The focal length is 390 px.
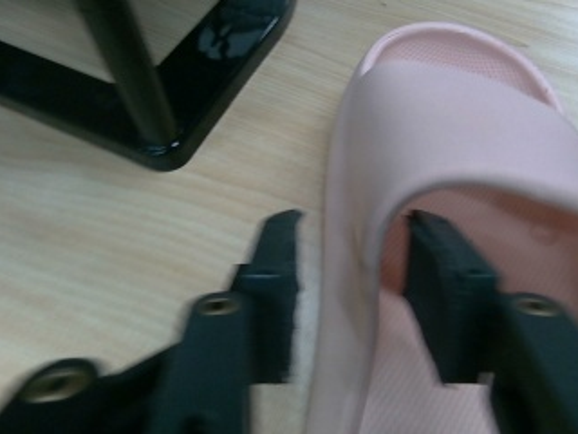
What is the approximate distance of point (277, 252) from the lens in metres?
0.085

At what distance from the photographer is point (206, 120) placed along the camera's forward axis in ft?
0.620

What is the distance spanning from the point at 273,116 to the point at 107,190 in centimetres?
8.5

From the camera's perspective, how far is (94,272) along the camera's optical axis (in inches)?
6.45

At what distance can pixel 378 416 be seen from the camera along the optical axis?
0.394ft

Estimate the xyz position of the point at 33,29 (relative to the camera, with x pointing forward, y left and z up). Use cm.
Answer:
(23.2, 14.3, 10.6)

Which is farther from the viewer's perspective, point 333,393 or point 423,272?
point 333,393

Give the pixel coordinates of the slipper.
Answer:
(483,118)

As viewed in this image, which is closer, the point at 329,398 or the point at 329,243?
the point at 329,398

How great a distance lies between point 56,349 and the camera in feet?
0.493

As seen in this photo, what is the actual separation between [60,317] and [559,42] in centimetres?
29.9

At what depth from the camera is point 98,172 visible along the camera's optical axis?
18.6cm

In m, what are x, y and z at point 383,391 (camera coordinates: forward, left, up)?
(0.126, -0.031, -0.057)

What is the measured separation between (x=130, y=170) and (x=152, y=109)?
0.125 ft

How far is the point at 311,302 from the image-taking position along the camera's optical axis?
15.3 centimetres

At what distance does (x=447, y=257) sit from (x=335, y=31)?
19.4cm

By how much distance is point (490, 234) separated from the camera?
15.7cm

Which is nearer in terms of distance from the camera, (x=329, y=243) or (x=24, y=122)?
(x=329, y=243)
